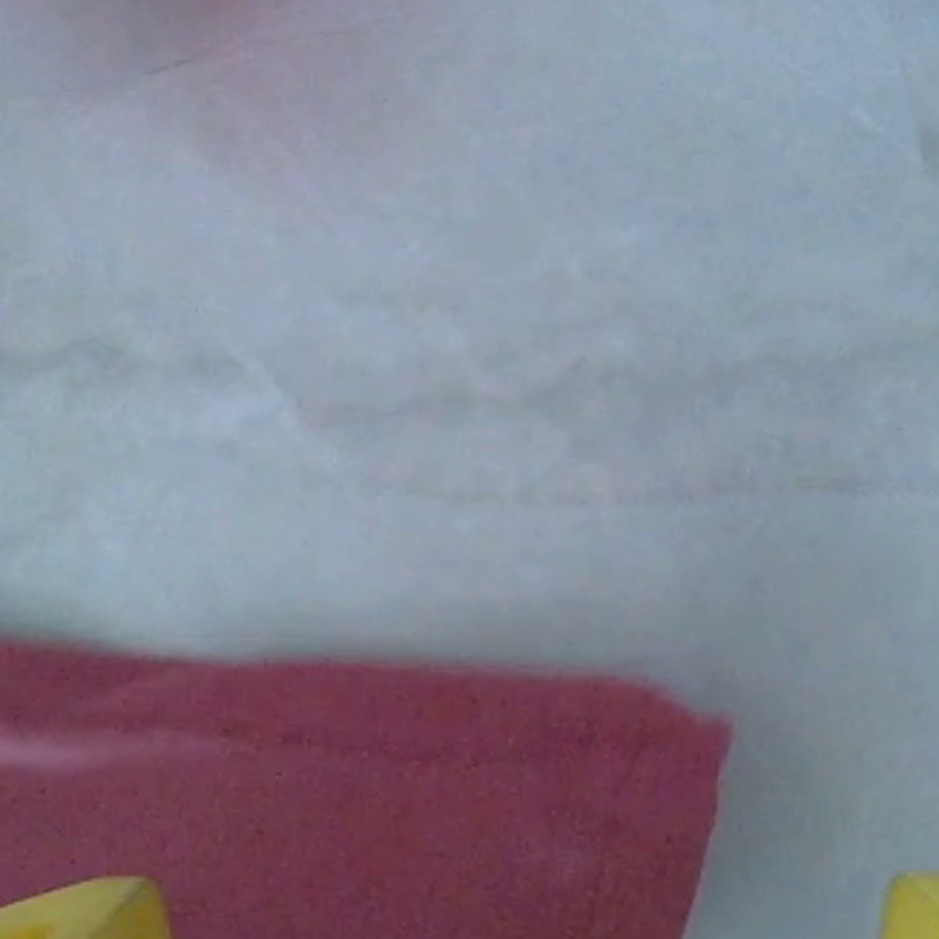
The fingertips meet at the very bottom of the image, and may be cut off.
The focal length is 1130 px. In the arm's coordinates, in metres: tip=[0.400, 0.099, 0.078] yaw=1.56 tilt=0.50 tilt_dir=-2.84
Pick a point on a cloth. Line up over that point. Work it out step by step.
Cloth: at (423, 874)
Spot straight below the gripper: (592, 786)
Offset right in the picture ≈ -0.022 m
Offset up in the picture ≈ -0.010 m
Picture right, in the arm's axes = (cos(yaw), sin(yaw)) = (cos(1.56), sin(1.56)) = (0.011, 1.000)
Picture up, in the arm's axes = (-sin(yaw), cos(yaw)) = (-1.000, 0.011)
Move = offset right × picture right + offset up × picture up = -0.022 × (0.011, 1.000) + (-0.010) × (-1.000, 0.011) = (0.010, -0.022) m
New position = tip + move = (0.400, 0.099) + (0.010, -0.022) = (0.410, 0.077) m
Length of the move = √(0.010² + (-0.022)²) = 0.024 m
Lined up before the move (within 0.02 m)? 0.024 ≥ 0.02, so no
